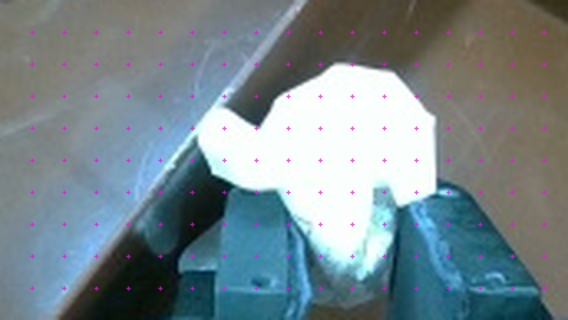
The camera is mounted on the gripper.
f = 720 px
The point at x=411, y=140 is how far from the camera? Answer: Roughly 3.7 inches.
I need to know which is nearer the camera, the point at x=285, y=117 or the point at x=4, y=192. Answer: The point at x=285, y=117.
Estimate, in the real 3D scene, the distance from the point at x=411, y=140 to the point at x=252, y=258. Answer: Roughly 1.1 inches.
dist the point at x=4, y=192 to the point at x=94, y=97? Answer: Roughly 1.0 inches.
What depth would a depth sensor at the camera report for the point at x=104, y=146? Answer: Roughly 5.7 inches.
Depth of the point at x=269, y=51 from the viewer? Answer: Roughly 3.6 inches.
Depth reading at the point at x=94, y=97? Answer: Roughly 5.8 inches.
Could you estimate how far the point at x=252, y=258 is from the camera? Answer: Roughly 3.1 inches.
